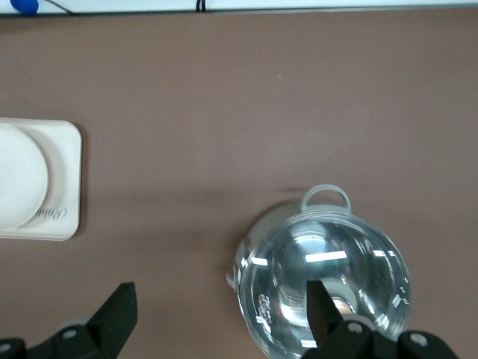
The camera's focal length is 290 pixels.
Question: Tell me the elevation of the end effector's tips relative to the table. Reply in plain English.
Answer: The drop is 368 millimetres.

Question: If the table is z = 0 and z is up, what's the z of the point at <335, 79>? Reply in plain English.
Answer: It's 0 millimetres up.

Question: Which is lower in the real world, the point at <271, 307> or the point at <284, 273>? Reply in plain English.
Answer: It's the point at <284, 273>.

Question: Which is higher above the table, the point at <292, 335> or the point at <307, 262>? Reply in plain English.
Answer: The point at <292, 335> is higher.

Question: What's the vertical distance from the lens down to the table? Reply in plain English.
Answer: The camera is at 529 millimetres.

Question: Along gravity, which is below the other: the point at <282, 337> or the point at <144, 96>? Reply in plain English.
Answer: It's the point at <144, 96>.

